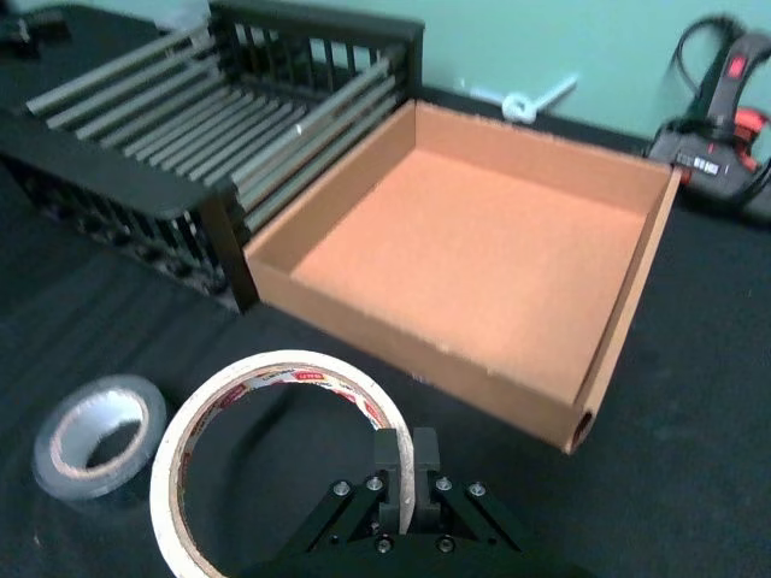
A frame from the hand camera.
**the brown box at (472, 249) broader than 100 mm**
yep

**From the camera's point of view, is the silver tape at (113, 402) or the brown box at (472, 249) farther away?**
The brown box is more distant.

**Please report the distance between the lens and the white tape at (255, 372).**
0.19 m, roughly.

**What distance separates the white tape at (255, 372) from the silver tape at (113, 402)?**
My estimate is 0.09 m.

